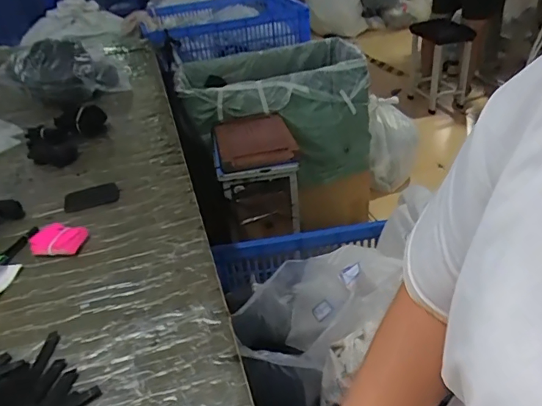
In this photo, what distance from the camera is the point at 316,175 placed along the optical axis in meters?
1.702

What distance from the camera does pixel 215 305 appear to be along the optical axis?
0.540 meters

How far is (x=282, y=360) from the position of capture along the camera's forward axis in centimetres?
56.5

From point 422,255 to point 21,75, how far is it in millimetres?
1144

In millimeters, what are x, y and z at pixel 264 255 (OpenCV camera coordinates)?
(-13, 108, 942)

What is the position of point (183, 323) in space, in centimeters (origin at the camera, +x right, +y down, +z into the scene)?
(-10.0, 13.7, 52.4)

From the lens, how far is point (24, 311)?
56.9cm

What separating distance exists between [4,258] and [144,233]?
0.628 ft

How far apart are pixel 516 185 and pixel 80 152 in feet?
2.756

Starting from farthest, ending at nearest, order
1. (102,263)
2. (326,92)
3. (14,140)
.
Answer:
(326,92) → (14,140) → (102,263)

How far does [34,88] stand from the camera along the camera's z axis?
116.5 cm

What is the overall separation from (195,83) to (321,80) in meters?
0.471

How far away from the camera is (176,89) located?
1.520 m

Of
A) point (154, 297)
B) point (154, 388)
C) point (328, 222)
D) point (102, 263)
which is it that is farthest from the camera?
point (328, 222)

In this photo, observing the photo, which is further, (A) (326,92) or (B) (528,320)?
(A) (326,92)

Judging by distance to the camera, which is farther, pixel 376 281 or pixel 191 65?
pixel 191 65

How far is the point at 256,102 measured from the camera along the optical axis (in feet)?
5.017

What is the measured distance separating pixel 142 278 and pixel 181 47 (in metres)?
1.399

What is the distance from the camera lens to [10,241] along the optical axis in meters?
0.691

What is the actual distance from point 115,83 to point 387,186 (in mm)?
1328

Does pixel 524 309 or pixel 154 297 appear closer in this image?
pixel 524 309

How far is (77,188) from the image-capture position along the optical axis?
81.2 cm

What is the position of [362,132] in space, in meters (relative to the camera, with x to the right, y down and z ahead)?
(0.338, -0.261, 1.708)
